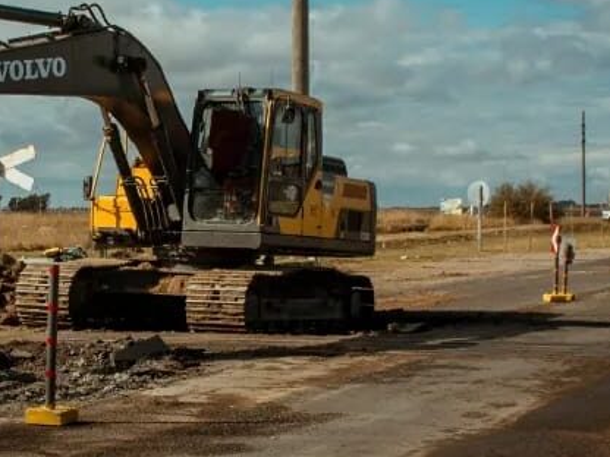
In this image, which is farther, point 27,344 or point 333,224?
point 333,224

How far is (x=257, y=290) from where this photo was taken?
764 inches

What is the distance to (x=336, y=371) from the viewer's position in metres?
15.2

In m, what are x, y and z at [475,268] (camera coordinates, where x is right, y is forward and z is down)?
(5.11, 42.38, 1.22)

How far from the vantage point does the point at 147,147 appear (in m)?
19.5

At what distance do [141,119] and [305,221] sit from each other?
299cm

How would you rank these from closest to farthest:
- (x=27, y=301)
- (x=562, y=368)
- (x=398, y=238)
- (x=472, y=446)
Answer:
(x=472, y=446)
(x=562, y=368)
(x=27, y=301)
(x=398, y=238)

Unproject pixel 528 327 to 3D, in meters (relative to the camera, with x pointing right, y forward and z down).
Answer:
(3.30, 21.00, 1.48)

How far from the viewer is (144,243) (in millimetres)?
20376

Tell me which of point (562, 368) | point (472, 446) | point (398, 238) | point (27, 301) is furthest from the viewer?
point (398, 238)

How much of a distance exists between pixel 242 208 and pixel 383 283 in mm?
15283

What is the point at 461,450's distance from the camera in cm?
1032

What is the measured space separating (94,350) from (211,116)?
4.93 meters

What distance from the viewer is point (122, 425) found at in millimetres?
11187

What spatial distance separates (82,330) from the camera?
2013 centimetres

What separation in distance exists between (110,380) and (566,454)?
5340mm

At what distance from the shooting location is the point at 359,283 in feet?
69.5

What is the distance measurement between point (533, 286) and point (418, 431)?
21424mm

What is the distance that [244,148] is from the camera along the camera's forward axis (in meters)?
19.8

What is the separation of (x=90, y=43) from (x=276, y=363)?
5.13 meters

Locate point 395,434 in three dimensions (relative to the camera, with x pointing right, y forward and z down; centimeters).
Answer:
(71, 1105, 164)

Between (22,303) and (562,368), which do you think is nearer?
(562,368)

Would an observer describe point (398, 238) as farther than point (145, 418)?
Yes
